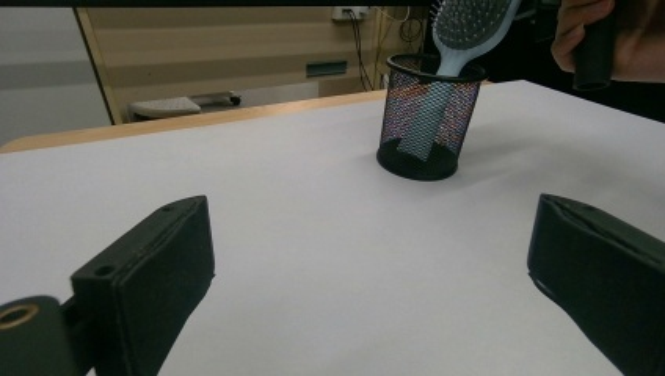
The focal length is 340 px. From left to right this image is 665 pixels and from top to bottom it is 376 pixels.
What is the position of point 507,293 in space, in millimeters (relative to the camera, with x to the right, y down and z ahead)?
(109, 66, 210)

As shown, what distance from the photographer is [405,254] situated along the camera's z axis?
235mm

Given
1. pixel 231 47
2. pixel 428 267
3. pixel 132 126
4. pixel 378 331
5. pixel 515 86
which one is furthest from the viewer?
pixel 231 47

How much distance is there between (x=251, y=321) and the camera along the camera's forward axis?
0.608 feet

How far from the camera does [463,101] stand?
284mm

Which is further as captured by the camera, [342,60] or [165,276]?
[342,60]

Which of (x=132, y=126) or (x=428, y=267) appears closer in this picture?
(x=428, y=267)

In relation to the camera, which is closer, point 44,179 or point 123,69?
point 44,179

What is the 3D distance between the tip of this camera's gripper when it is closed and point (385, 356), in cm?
10.0

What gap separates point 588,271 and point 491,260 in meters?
0.176

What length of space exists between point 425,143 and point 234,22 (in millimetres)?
1233

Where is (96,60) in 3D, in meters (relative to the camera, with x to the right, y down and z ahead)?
(-0.801, -0.433, 1.148)

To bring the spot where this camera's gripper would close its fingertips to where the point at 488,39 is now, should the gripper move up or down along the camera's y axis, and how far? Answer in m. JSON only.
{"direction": "up", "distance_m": 0.138}

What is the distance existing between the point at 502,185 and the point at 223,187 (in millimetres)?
257

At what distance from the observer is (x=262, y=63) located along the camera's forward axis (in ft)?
4.693

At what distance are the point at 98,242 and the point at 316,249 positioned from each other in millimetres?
149

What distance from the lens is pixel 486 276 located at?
221 millimetres

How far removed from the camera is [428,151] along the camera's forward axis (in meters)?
0.306

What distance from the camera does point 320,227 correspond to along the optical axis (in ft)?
0.840

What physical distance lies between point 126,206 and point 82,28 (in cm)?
115.6

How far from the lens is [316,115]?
451 millimetres

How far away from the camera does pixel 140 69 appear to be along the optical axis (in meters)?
1.233

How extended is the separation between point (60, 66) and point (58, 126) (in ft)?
0.659

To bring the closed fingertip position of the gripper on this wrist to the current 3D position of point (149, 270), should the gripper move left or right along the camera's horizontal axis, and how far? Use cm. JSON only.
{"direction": "left", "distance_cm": 4.4}

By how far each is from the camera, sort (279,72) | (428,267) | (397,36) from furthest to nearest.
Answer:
(397,36) → (279,72) → (428,267)

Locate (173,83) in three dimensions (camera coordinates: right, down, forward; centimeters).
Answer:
(-61.6, -40.3, 131.7)

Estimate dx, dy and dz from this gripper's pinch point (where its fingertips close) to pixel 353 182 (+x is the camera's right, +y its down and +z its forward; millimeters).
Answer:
(10, -11, 199)
